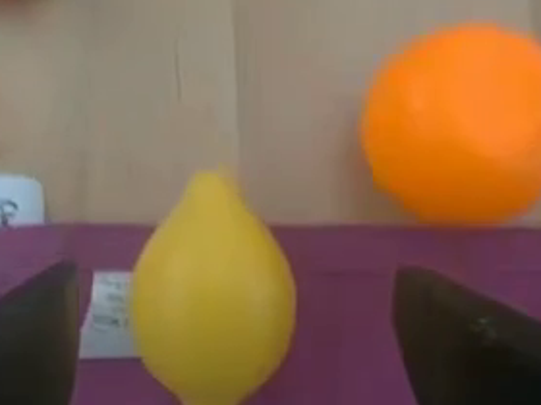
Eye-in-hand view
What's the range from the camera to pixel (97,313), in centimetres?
18.0 centimetres

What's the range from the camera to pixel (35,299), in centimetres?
8.6 centimetres

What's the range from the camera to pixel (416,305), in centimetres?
10.6 centimetres

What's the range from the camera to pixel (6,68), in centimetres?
19.4 centimetres

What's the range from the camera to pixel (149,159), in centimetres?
19.3 centimetres

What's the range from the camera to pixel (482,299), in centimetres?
9.3 centimetres

